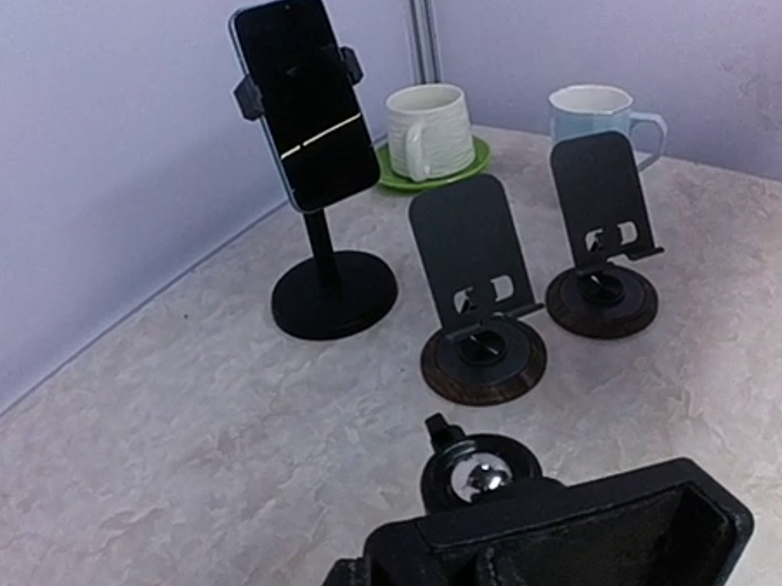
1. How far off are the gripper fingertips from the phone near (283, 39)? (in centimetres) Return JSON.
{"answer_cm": 36}
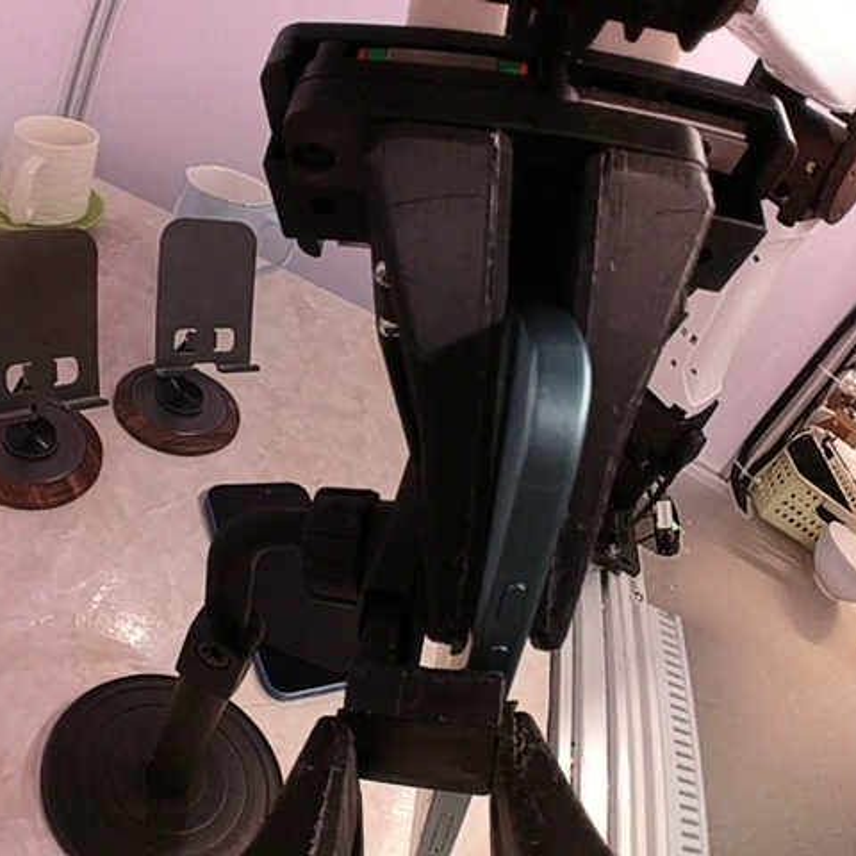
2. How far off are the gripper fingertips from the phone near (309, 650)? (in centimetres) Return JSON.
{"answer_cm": 25}
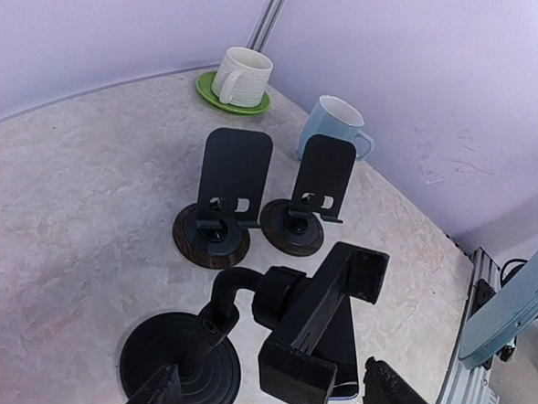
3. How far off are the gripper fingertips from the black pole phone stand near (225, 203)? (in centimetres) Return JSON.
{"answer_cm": 24}
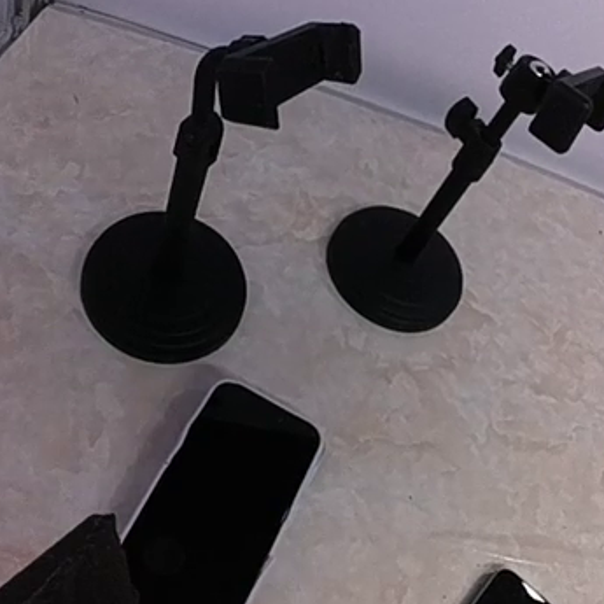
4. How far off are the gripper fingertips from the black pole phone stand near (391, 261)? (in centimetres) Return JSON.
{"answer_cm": 38}
